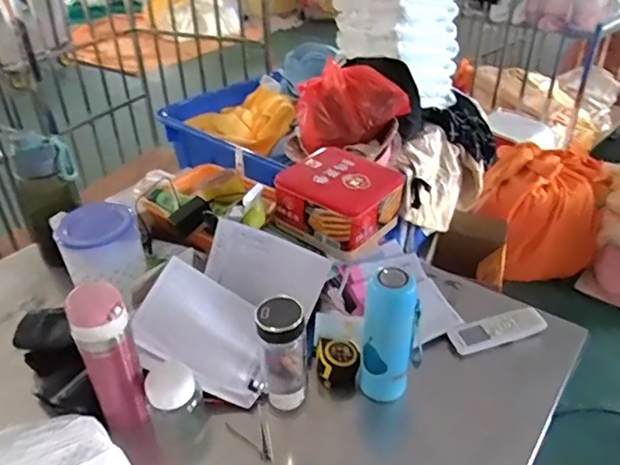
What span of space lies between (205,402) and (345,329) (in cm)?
23.8

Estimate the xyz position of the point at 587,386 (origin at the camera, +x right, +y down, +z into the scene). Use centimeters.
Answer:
(92.0, 51.1, 173.0)

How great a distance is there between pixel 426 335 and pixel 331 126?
61.0 cm

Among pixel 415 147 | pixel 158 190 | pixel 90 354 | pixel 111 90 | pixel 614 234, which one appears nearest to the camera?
pixel 90 354

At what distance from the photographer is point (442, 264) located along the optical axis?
1599 mm

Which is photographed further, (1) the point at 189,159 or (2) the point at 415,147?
(1) the point at 189,159

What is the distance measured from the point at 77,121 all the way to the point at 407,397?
2.185 m

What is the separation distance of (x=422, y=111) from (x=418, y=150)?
0.114 m

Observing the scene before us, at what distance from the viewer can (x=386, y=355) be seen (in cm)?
72.6

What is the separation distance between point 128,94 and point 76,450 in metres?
2.485

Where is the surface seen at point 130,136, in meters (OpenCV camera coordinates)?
(-0.930, -0.500, 2.708)

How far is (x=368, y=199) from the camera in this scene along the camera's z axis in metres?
0.924

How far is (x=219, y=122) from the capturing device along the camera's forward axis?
1.725 m

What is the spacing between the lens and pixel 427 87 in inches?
60.92

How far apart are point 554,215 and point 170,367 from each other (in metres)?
1.662

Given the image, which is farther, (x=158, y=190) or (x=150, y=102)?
(x=150, y=102)

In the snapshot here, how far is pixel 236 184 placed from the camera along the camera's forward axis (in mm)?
1054

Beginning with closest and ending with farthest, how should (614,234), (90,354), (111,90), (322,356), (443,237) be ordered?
1. (90,354)
2. (322,356)
3. (443,237)
4. (614,234)
5. (111,90)

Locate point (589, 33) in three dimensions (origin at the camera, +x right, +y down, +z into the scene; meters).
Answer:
(1.256, -0.895, 2.341)

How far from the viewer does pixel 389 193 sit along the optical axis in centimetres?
94.3

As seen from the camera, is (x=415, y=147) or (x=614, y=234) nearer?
(x=415, y=147)

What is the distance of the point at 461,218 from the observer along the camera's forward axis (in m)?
1.617

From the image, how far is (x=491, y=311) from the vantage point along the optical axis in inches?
36.87
